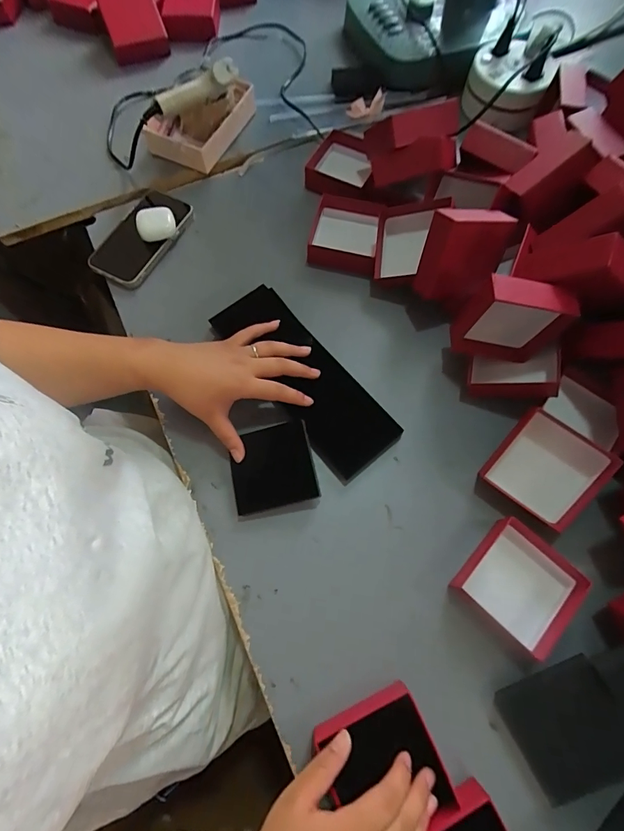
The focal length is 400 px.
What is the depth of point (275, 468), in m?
0.404
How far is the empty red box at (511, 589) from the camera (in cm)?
37.3
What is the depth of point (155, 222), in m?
0.502
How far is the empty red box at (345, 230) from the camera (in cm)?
52.1
